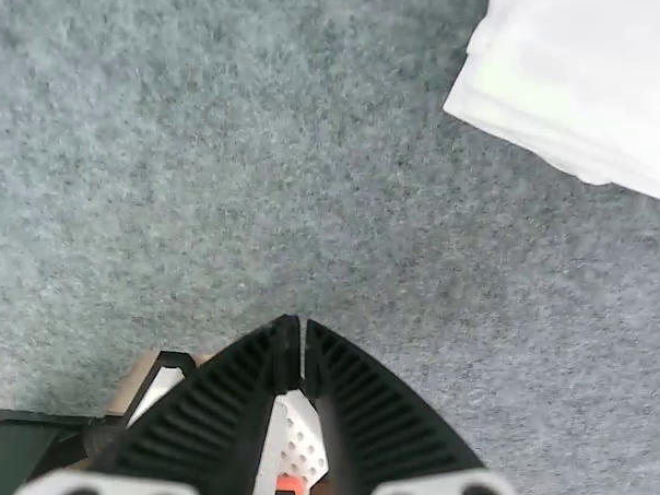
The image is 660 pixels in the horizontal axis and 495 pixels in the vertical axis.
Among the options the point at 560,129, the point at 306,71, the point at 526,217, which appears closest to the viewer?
the point at 560,129

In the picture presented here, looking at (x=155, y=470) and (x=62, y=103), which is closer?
(x=155, y=470)

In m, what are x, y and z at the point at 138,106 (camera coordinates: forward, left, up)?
(0.182, 0.070, 0.052)

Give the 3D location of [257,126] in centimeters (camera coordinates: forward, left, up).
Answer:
(18.3, 2.7, 4.5)

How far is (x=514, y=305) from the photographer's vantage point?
215 mm

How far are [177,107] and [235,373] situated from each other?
11.4 centimetres

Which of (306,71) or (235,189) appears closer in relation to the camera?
(306,71)

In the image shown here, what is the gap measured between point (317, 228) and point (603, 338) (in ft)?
0.453

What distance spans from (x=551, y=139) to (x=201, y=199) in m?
0.130

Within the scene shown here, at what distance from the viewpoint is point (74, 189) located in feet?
0.661

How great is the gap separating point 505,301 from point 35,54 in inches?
8.10

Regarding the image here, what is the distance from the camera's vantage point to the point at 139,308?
230 millimetres

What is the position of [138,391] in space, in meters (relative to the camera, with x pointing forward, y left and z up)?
(0.260, 0.101, -0.076)

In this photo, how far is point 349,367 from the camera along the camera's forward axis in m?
0.111

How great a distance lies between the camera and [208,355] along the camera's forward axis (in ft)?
0.794

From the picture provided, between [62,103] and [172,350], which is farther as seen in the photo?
[172,350]

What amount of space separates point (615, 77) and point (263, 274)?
14.7 cm

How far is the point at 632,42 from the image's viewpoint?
0.137 m

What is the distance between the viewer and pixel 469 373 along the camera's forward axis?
0.775 feet

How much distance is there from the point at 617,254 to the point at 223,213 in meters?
0.161

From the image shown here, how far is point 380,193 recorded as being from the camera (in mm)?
193

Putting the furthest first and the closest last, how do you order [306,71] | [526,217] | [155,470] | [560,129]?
[526,217] → [306,71] → [560,129] → [155,470]

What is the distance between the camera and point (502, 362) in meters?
0.232
